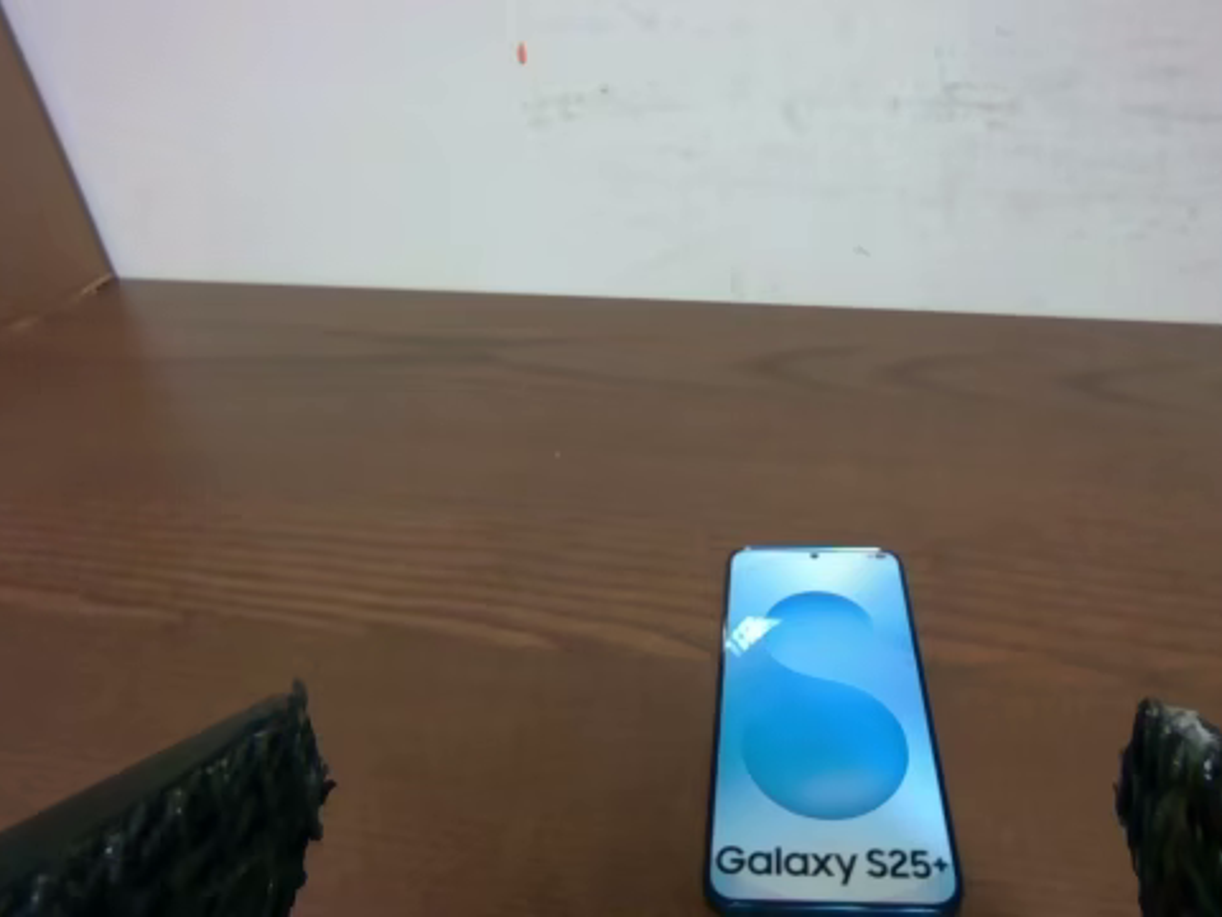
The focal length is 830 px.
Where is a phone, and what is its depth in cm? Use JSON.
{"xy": [828, 816], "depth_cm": 25.4}
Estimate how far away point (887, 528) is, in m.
0.388
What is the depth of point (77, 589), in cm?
34.8
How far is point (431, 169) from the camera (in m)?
0.569
